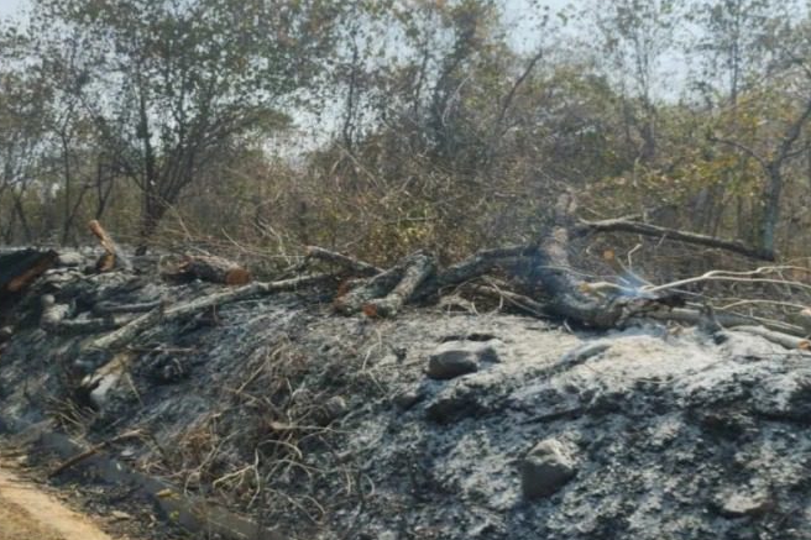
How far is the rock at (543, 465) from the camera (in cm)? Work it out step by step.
Endpoints: (520, 487), (569, 453)
Physical span ≈ 24.1 cm
Span in pixels = √((569 − 520)² + (487 − 453)²) = 60 px
Focal length ≈ 1040 px
Depth = focal length × physical span ÷ span in pixels = 1040 × 24.1 ÷ 60 = 417.7 cm
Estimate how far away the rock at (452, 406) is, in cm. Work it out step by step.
Endpoints: (425, 419), (481, 386)
Physical span ≈ 31.2 cm
Span in pixels = √((481 − 425)² + (419 − 386)²) = 65 px
Depth = focal length × physical span ÷ span in pixels = 1040 × 31.2 ÷ 65 = 499.2 cm
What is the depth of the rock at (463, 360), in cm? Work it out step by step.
Endpoints: (424, 368), (501, 345)
Physical span ≈ 41.0 cm
Span in pixels = √((501 − 424)² + (368 − 345)²) = 80 px
Depth = focal length × physical span ÷ span in pixels = 1040 × 41.0 ÷ 80 = 533.0 cm
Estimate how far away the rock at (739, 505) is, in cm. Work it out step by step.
Endpoints: (714, 506), (772, 500)
Physical span ≈ 20.6 cm
Span in pixels = √((772 − 714)² + (506 − 500)²) = 58 px
Depth = focal length × physical span ÷ span in pixels = 1040 × 20.6 ÷ 58 = 369.4 cm
